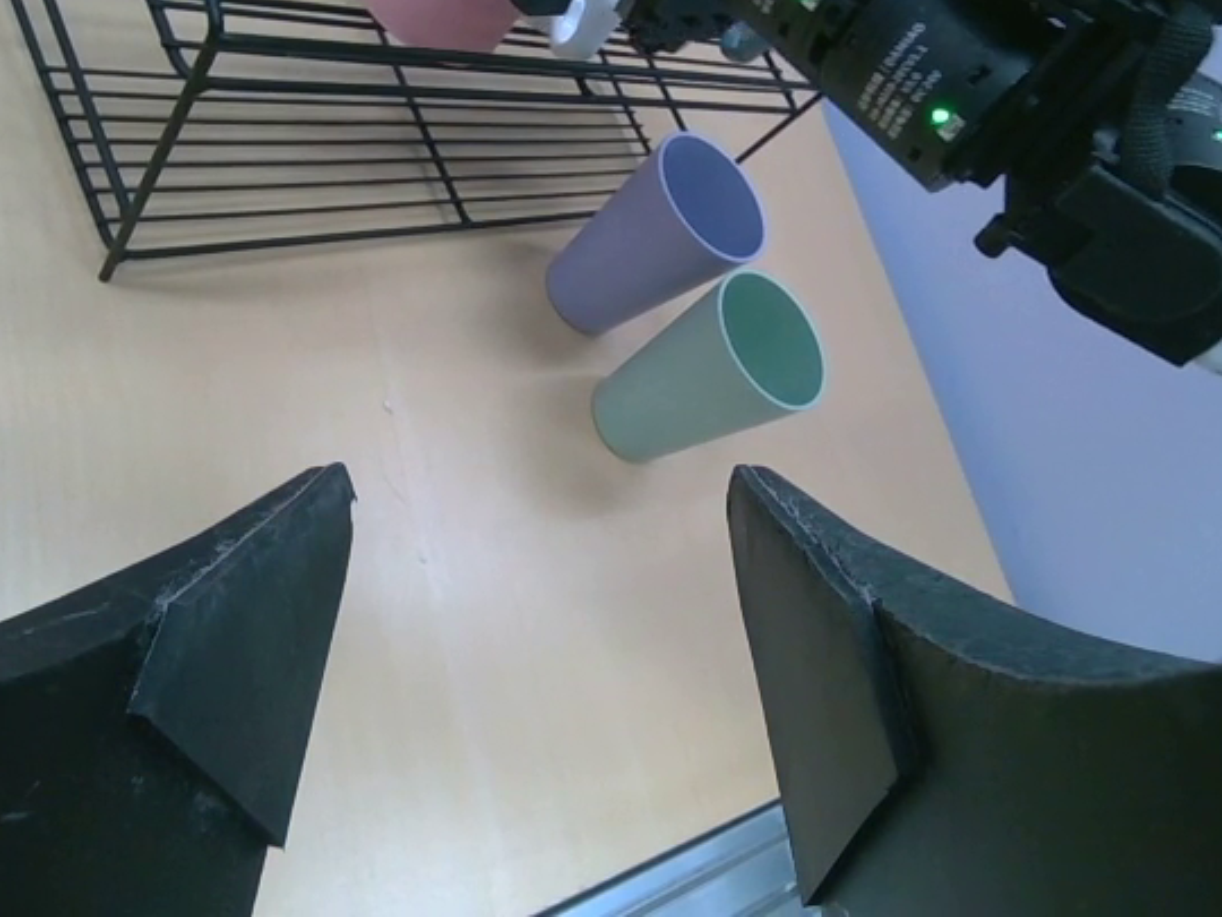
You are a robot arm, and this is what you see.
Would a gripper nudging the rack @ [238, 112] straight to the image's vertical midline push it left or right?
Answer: right
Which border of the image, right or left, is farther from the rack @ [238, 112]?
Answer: right
